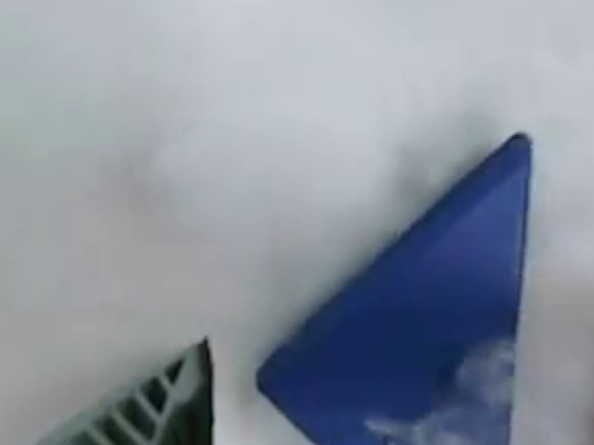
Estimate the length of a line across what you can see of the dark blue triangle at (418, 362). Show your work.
True size ~ 3.2 cm
Edge pixels: (273, 352), (513, 370)
Size in the image = sqrt((513 - 273)**2 + (370 - 352)**2) = 241 px
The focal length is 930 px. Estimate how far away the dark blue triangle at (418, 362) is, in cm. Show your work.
Distance = focal length * true size / size in the image = 930 * 3.2 / 241 = 12.3 cm
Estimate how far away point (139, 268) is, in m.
0.127
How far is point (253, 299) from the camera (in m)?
0.127
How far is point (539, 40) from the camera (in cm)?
12.0
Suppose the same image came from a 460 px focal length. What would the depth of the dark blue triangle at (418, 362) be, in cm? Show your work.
Distance = focal length * true size / size in the image = 460 * 3.2 / 241 = 6.1 cm
